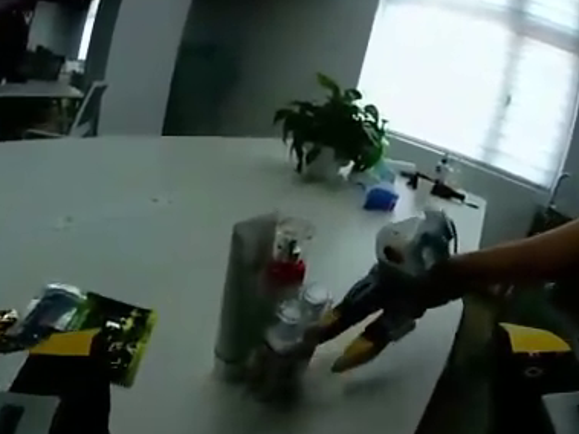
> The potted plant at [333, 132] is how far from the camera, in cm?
Estimated at 102.9 cm.
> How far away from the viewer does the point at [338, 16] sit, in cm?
Close to 241.6 cm.
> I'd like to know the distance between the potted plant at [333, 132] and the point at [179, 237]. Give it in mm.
I get 667 mm.
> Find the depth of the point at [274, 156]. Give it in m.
Approximately 1.319 m.
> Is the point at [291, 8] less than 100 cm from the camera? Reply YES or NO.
NO
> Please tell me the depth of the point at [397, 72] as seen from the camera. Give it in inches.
Around 90.2 in.
